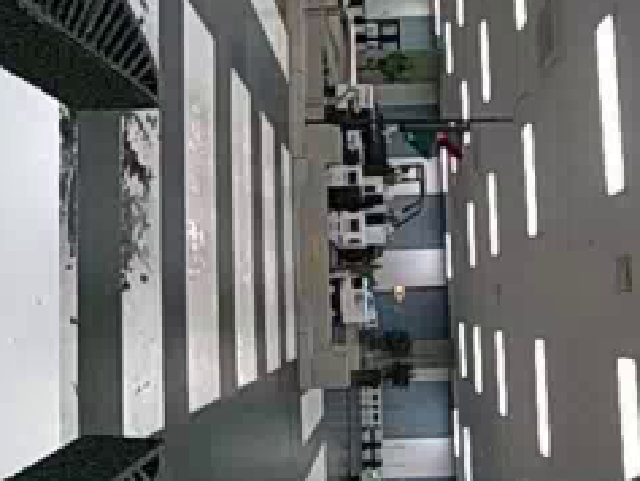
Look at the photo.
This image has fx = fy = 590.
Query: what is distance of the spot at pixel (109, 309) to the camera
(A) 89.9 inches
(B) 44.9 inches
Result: (A)
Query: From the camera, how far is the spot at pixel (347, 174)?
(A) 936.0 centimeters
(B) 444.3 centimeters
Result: (A)
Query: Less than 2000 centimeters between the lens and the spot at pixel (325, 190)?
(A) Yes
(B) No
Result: (A)
